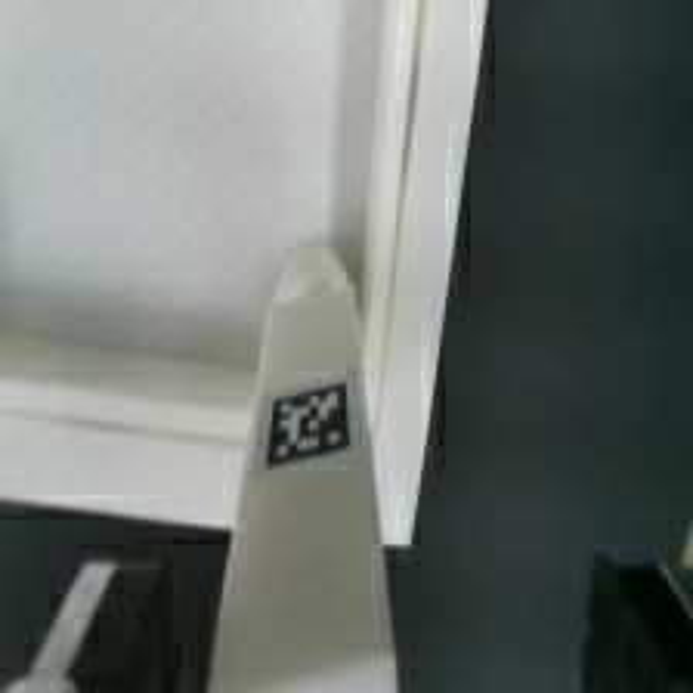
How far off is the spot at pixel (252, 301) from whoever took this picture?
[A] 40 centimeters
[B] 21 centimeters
[B] 21 centimeters
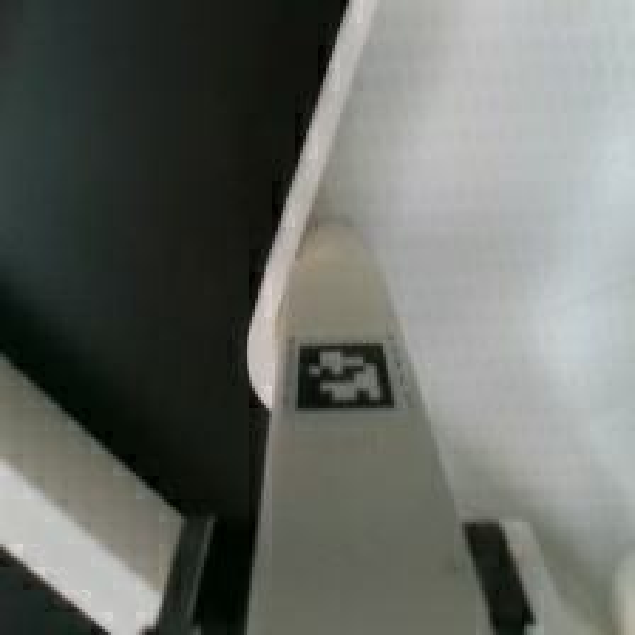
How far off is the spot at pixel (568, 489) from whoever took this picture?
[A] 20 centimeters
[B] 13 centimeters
[A] 20 centimeters
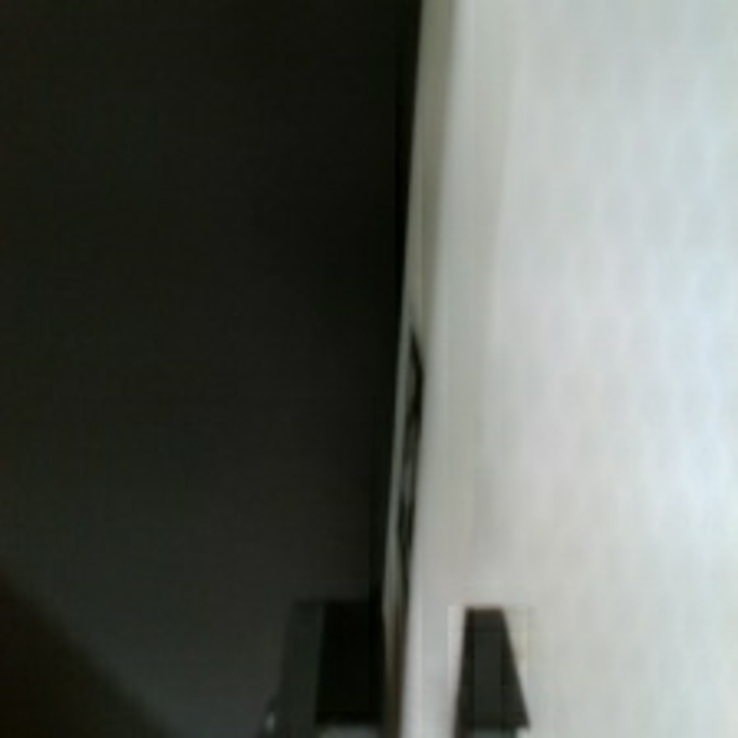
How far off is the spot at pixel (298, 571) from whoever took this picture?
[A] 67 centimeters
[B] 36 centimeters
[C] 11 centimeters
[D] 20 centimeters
[C] 11 centimeters
